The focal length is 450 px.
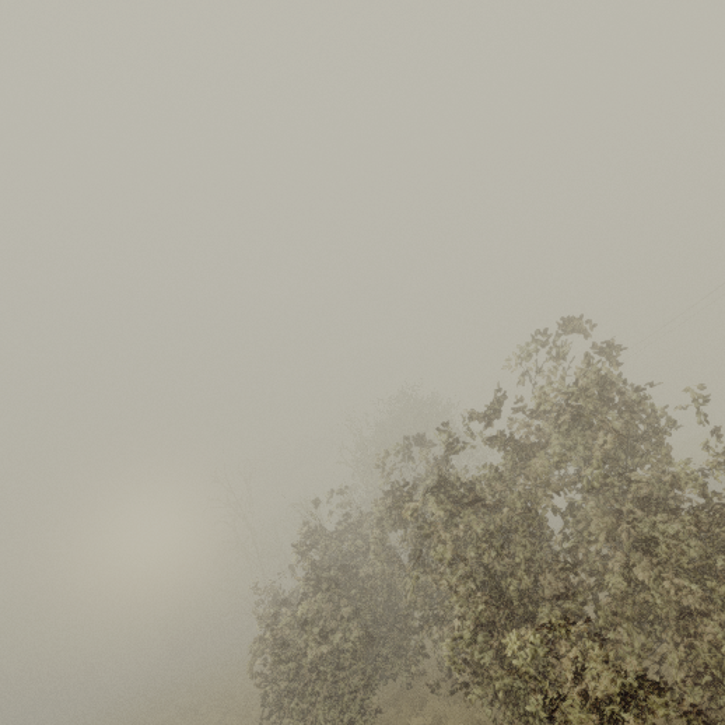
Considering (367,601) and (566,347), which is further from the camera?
(367,601)

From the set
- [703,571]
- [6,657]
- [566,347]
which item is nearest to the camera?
[703,571]

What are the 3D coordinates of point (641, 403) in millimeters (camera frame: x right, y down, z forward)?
(5563, 874, 8505)

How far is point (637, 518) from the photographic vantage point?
24.6 ft

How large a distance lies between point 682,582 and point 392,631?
10.2 m

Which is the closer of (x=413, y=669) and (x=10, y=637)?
(x=413, y=669)

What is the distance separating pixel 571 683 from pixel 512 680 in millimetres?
2005

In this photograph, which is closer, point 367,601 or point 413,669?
point 413,669

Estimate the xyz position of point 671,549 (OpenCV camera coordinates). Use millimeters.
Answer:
(4832, 2951, 6530)

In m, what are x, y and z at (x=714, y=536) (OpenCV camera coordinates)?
(5.44, 2.72, 6.42)

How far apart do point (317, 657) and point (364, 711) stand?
2794 mm

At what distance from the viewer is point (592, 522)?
7643mm

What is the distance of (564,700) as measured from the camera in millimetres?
4492

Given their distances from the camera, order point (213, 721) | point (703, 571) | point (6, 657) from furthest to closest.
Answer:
point (6, 657) > point (213, 721) > point (703, 571)

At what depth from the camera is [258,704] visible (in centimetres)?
1930

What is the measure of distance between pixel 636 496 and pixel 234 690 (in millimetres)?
25972

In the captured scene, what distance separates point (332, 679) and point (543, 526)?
7132mm

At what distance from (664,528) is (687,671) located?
2.14 metres

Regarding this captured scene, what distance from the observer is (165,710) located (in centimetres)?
2744

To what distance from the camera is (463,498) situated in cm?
853

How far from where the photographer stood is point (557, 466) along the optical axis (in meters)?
8.62
